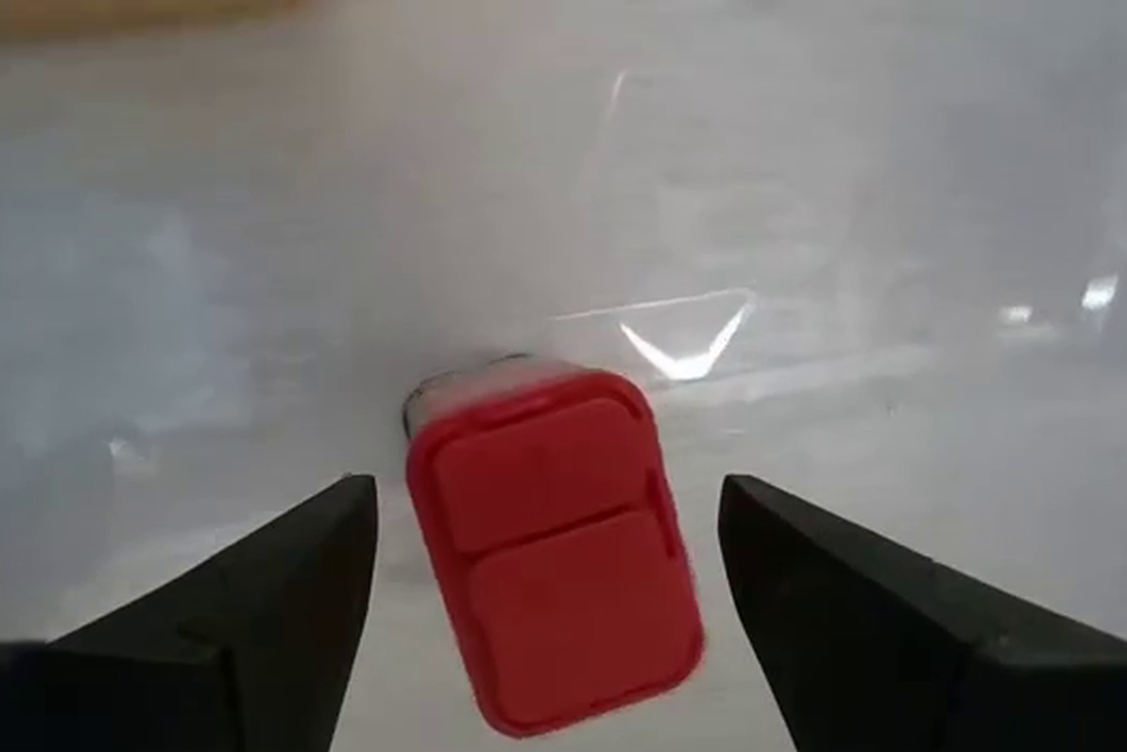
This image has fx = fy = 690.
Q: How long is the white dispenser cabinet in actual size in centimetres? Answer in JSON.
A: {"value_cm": null}
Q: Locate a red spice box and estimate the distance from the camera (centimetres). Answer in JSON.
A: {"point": [550, 542], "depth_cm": 12.5}
